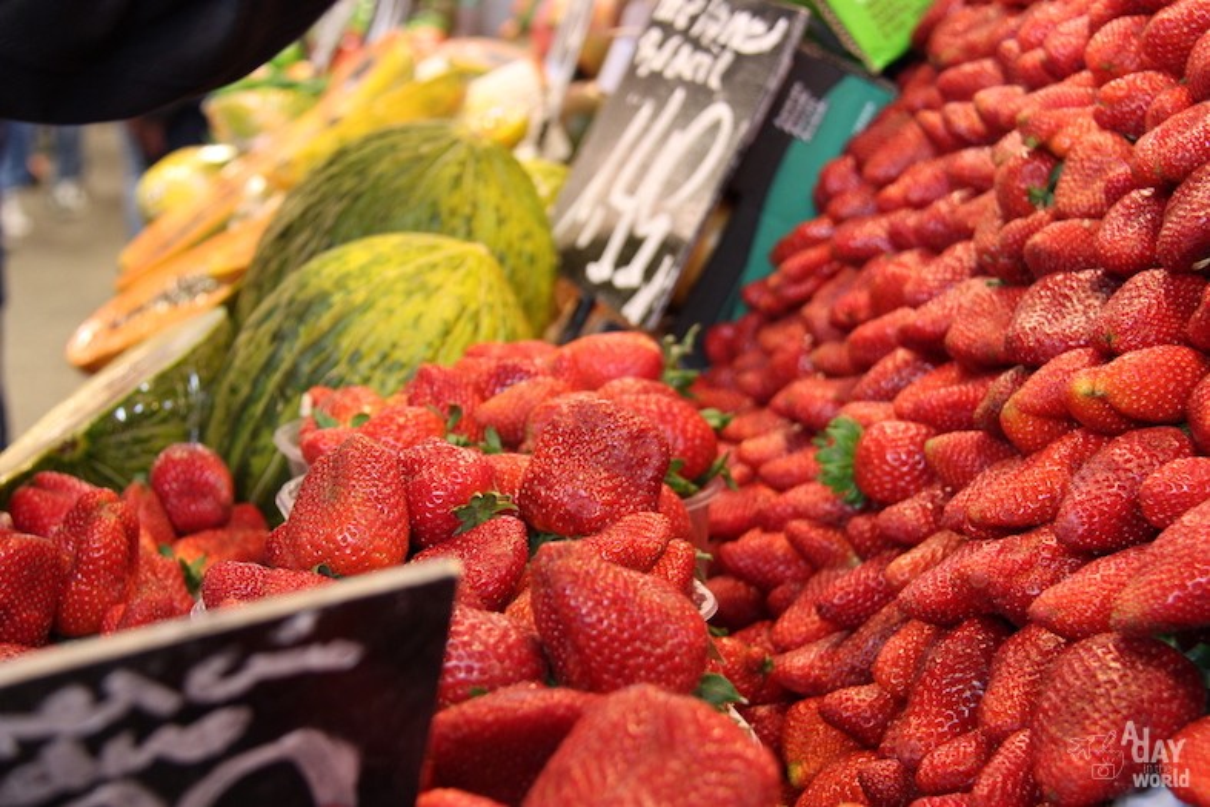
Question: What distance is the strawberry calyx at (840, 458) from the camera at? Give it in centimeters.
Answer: around 84.6 cm

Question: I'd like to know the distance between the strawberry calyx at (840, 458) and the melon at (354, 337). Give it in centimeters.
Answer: around 26.8 cm

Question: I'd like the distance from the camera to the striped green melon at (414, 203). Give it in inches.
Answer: around 44.0 in

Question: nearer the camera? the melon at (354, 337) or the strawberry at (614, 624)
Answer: the strawberry

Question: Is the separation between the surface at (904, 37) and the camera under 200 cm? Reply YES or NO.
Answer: YES

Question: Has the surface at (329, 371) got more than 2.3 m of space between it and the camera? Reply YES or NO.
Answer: NO

